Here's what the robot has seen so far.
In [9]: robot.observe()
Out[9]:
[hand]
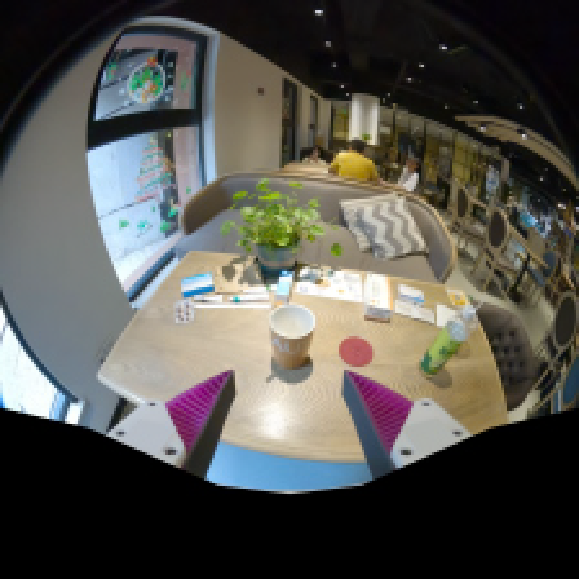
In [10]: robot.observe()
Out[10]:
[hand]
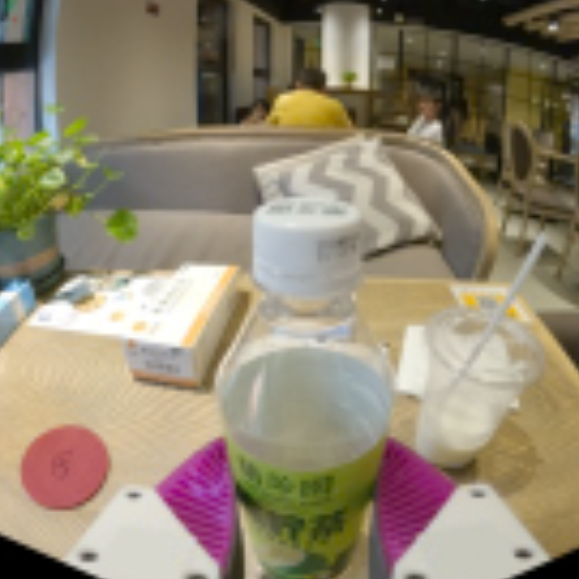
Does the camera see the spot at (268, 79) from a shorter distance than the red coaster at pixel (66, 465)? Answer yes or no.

no

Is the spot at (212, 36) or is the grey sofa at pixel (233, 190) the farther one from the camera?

the spot at (212, 36)

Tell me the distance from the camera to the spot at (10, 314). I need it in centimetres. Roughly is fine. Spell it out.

forty centimetres

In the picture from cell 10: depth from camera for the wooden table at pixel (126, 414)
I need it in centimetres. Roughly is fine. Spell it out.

thirty-one centimetres

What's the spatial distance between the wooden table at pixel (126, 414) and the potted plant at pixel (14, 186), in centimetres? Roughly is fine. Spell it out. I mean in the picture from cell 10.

thirty-six centimetres

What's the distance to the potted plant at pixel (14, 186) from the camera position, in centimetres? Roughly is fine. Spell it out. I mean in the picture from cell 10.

forty centimetres

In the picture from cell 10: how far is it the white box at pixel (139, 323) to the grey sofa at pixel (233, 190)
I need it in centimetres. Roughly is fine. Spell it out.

one hundred fifteen centimetres

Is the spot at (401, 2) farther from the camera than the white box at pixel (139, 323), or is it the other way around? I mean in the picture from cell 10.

the spot at (401, 2)

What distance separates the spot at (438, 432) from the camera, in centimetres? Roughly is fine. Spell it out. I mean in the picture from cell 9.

six centimetres

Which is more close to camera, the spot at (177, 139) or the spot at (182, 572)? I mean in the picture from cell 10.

the spot at (182, 572)

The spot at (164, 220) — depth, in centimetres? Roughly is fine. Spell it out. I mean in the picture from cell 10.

one hundred thirty-seven centimetres

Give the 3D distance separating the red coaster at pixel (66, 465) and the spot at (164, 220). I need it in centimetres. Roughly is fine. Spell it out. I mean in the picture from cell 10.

one hundred twenty-four centimetres

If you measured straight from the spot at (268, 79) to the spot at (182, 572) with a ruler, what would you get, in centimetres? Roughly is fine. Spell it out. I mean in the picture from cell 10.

six hundred twenty-five centimetres

